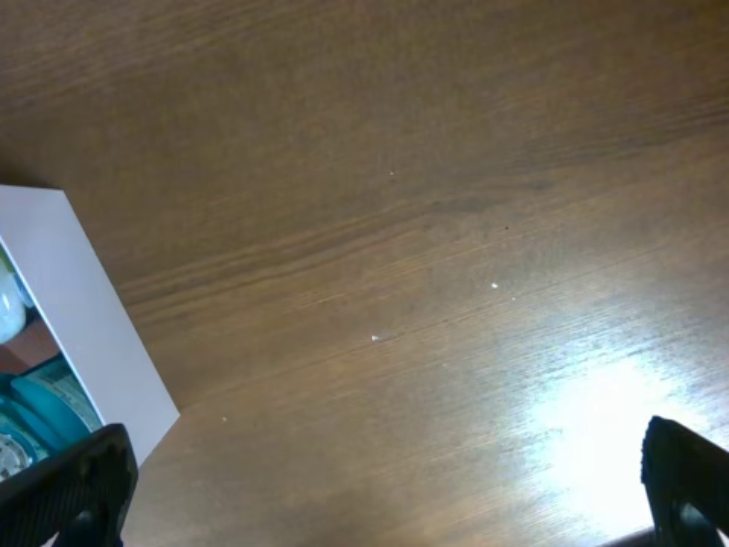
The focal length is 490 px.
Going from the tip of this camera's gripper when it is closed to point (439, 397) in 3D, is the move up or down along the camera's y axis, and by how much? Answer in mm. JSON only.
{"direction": "down", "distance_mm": 64}

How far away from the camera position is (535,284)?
0.384m

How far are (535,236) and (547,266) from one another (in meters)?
0.026

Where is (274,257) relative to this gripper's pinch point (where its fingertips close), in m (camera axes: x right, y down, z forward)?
(-0.069, -0.047, 0.277)

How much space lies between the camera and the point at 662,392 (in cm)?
39.9

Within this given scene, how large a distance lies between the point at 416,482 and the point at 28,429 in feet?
0.902

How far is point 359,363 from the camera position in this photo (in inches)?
15.17

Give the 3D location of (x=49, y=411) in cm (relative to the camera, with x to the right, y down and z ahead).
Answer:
(-17.2, 7.5, 27.0)

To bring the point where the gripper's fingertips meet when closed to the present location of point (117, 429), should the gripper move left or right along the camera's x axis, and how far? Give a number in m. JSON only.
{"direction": "left", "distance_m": 0.046}

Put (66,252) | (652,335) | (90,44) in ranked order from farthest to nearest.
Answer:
(652,335), (90,44), (66,252)

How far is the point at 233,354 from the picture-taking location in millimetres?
380

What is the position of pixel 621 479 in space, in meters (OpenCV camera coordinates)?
(0.215, 0.172, 0.406)

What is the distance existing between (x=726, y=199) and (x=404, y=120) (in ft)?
0.863

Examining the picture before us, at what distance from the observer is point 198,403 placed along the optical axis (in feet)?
1.257

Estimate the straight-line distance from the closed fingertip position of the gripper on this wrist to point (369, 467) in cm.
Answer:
32.4

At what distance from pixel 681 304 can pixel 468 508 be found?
23.9cm

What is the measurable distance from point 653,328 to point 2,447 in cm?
43.7

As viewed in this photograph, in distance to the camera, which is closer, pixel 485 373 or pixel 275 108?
pixel 275 108

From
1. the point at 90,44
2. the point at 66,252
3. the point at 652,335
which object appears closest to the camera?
the point at 66,252

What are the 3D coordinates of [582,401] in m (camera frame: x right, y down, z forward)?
(0.177, 0.104, 0.397)

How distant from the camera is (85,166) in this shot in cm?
35.9

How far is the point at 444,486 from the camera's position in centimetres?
40.1

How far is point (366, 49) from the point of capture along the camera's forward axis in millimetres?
357

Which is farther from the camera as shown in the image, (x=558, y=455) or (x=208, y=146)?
(x=558, y=455)

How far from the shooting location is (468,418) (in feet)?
1.295

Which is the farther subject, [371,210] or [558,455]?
[558,455]

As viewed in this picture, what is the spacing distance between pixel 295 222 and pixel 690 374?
0.342m
